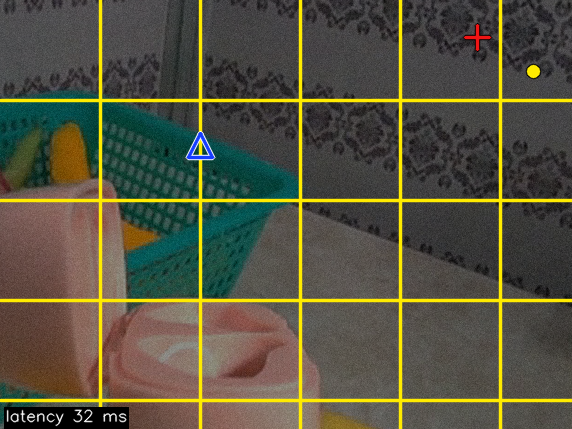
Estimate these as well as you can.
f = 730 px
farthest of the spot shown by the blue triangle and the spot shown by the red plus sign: the spot shown by the red plus sign
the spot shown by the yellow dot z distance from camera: 69 cm
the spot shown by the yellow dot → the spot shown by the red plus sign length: 6 cm
